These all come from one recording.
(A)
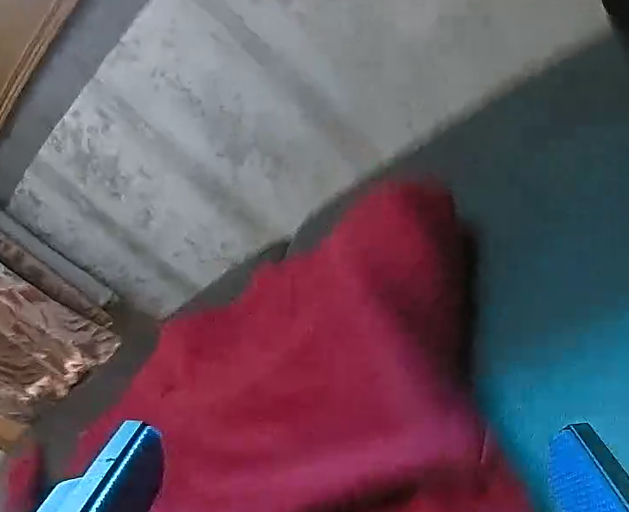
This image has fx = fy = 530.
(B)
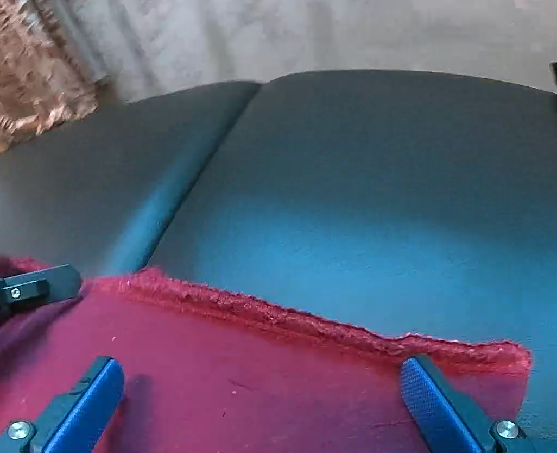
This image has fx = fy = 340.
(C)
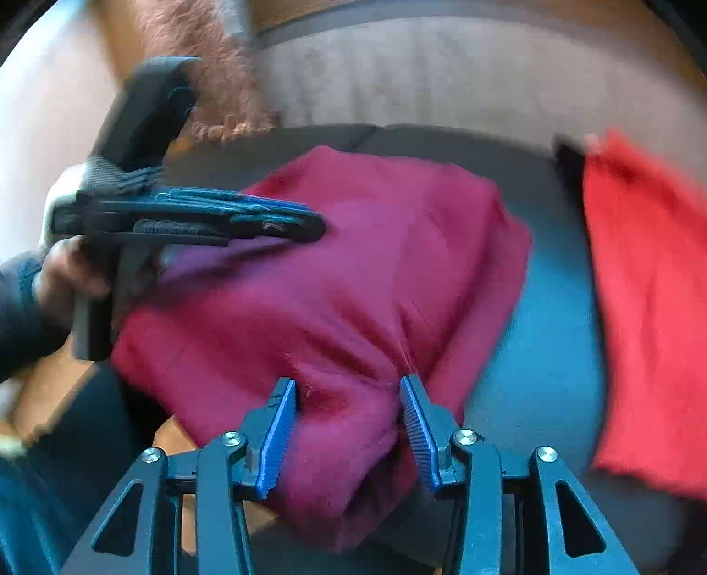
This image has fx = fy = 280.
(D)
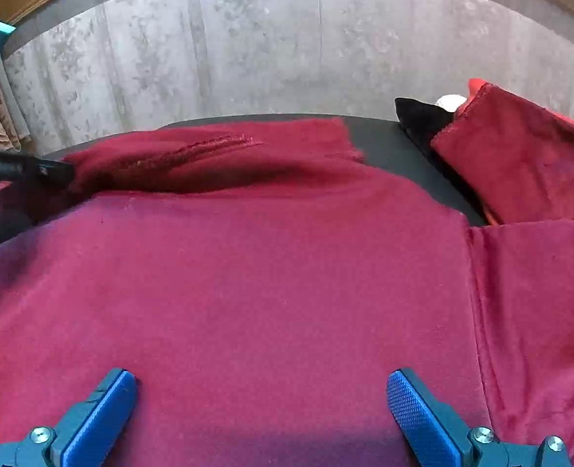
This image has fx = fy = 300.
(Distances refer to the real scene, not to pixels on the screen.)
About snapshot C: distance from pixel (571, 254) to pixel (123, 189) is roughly 15.7 inches
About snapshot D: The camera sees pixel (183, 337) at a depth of 4.3 inches.
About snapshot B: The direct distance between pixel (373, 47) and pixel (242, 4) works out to 7.7 inches.
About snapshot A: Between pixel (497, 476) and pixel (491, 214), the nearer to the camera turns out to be pixel (497, 476).
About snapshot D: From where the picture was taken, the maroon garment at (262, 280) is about 5.0 inches away.
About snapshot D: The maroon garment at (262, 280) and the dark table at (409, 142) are 10.1 inches apart.
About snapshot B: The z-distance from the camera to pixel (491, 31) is 12.4 inches.
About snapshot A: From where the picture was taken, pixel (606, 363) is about 7.2 inches away.
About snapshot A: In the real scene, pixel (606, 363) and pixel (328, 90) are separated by 16.5 inches, point to point.
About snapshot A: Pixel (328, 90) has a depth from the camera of 20.9 inches.
